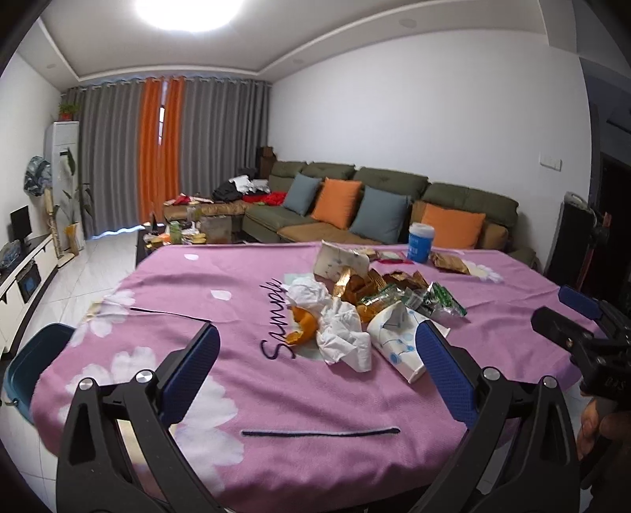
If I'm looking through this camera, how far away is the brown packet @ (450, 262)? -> roughly 48 cm
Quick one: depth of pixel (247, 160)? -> roughly 353 cm
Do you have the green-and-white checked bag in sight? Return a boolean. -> false
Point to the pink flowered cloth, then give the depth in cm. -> (236, 374), 21 cm
